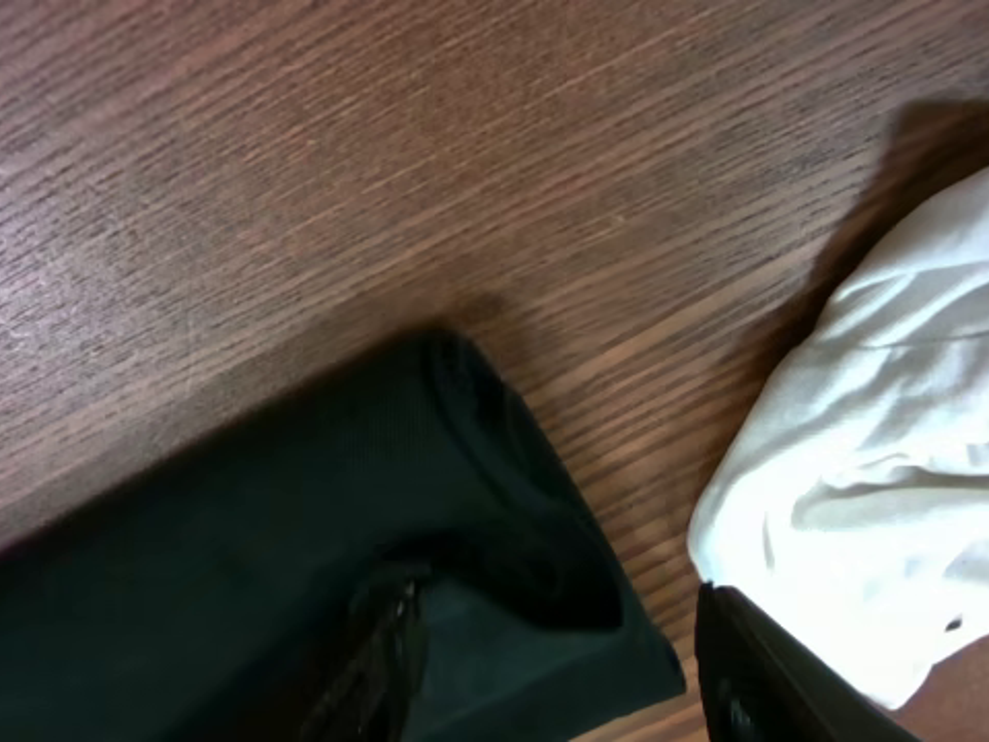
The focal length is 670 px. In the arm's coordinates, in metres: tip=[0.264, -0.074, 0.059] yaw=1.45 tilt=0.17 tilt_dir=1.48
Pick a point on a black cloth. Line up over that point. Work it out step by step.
Black cloth: at (345, 580)
Spot straight below the gripper: (515, 410)
Gap right in the image ≈ -0.044 m
Gap up in the image ≈ -0.046 m
Image right, in the arm's axes = (cos(yaw), sin(yaw)) = (cos(1.45), sin(1.45)) = (0.121, 0.993)
Image up, in the arm's axes = (-sin(yaw), cos(yaw)) = (-0.993, 0.121)
Move = gap right × image right + gap up × image up = -0.044 × (0.121, 0.993) + (-0.046) × (-0.993, 0.121) = (0.040, -0.049) m
Goal = tip + move = (0.264, -0.074) + (0.040, -0.049) = (0.304, -0.123) m
Length of the move = √(0.040² + (-0.049)²) = 0.063 m
Lined up to begin with (within 0.02 m)? 0.063 ≥ 0.02, so no
